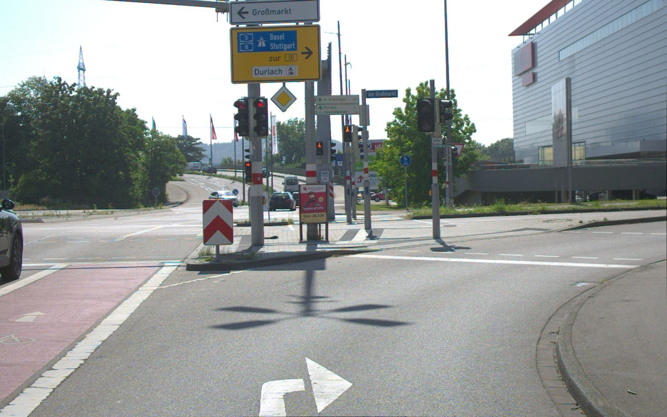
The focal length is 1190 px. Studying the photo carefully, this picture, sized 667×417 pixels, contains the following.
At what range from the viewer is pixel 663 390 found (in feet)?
27.0

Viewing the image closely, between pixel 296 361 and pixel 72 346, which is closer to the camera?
pixel 296 361

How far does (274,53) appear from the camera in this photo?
83.9ft

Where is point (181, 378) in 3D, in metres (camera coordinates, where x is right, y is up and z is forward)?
(-1.21, -1.40, 9.60)

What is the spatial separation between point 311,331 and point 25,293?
601 cm

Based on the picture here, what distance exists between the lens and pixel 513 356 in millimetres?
10519

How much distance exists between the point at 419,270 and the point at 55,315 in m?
7.33

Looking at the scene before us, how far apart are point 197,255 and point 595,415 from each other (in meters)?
16.4

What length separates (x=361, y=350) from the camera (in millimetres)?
10902

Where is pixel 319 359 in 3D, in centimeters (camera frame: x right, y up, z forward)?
(-10, -136, 1052)

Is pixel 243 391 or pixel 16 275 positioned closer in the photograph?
pixel 243 391

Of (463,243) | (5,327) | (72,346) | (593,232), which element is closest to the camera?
(72,346)

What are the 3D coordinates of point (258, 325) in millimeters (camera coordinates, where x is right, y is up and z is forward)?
(-782, -1292, 12749)

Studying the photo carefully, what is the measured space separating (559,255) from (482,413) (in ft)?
46.2

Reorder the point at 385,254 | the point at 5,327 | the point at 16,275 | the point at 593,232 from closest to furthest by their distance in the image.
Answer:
the point at 5,327, the point at 16,275, the point at 385,254, the point at 593,232

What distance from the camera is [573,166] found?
59.4 meters

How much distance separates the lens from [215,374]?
9.70 m

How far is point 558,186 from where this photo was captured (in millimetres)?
66354

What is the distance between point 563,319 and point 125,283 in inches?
292

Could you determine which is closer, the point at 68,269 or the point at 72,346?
the point at 72,346

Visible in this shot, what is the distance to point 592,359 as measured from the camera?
9.78 m

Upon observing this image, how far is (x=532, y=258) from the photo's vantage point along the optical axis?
21.3 meters

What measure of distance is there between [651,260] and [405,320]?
342 inches
